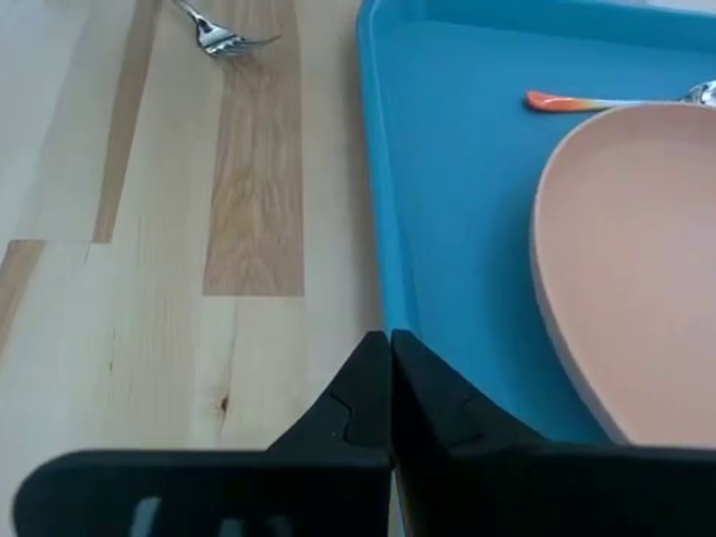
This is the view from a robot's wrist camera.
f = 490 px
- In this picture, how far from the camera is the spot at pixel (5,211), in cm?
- I'd estimate 21.8 cm.
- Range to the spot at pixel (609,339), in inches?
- About 9.5 in from the camera.
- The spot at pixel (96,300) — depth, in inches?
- Its depth is about 8.1 in.
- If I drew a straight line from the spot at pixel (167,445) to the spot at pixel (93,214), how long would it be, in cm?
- Somewhere around 11.8 cm.
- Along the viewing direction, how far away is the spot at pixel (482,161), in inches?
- It's about 11.4 in away.
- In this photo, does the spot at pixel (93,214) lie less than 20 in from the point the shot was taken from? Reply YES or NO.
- YES
